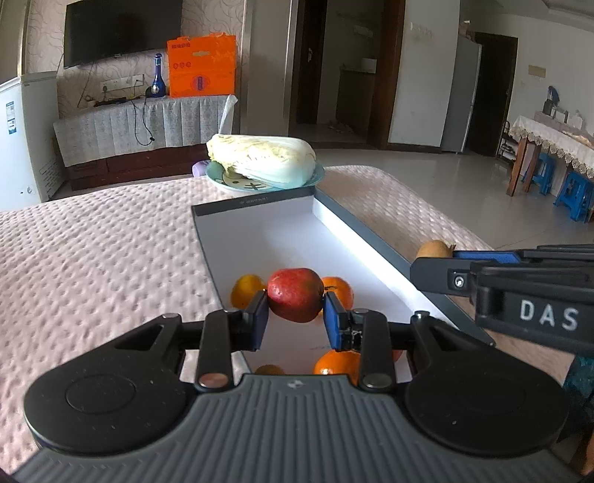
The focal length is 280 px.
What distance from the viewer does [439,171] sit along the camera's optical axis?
91.08 inches

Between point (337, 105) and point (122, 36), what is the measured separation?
8.913 feet

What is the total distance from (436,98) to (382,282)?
2906 mm

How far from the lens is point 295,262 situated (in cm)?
30.7

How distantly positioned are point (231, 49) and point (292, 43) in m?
0.686

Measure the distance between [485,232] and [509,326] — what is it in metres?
1.816

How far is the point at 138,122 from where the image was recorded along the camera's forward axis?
1377 millimetres

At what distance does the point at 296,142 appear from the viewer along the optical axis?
429 millimetres

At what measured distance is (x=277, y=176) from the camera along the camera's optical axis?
428mm

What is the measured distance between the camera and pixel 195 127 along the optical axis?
5.032 feet

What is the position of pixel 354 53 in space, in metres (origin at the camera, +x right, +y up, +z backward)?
(0.745, 2.297, -2.966)

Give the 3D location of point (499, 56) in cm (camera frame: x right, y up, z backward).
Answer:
(271.6, 234.9, -235.1)

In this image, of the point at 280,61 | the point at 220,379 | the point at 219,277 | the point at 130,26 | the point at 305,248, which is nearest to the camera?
the point at 220,379

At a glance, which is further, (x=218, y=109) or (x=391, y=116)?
(x=391, y=116)

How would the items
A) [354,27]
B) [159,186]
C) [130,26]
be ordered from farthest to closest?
[354,27] > [130,26] > [159,186]

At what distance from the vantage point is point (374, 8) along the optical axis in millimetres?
2628

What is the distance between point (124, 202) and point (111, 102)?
1719 mm

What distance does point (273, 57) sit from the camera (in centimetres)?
177.6

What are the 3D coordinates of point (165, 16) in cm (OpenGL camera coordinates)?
(-89.9, 147.9, -130.0)

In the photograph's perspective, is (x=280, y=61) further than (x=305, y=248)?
Yes

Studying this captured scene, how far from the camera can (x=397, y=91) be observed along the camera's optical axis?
2.235 meters

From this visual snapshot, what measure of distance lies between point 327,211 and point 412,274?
0.749ft
